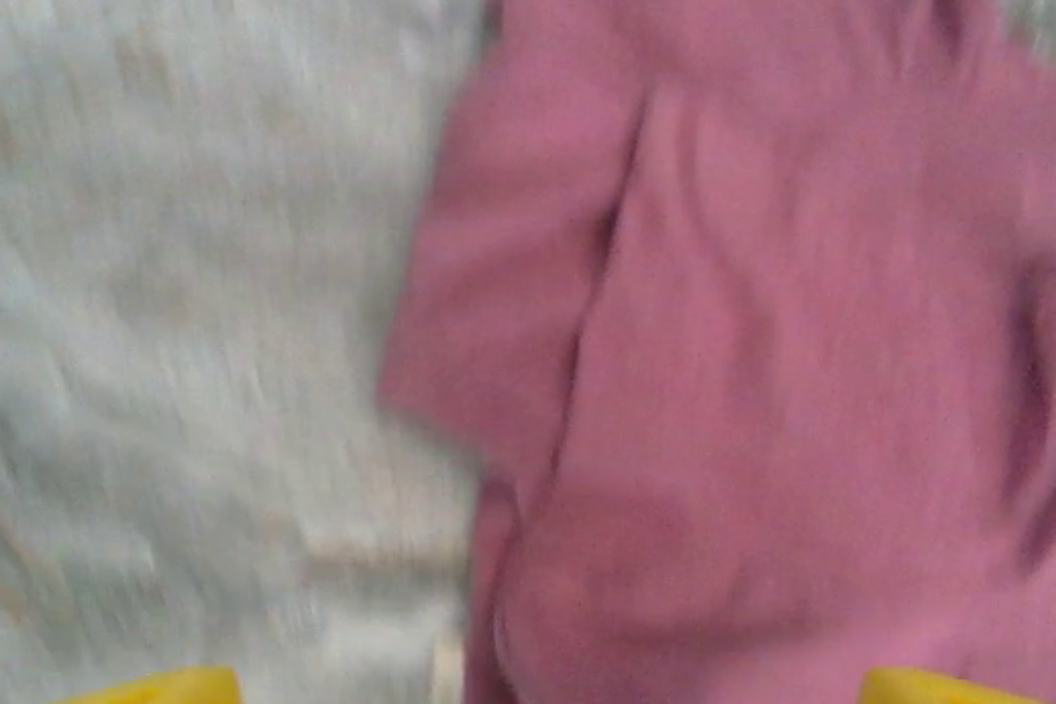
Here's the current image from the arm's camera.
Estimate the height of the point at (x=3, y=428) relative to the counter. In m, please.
It's 0.000 meters up.

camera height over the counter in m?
It's 0.216 meters up.

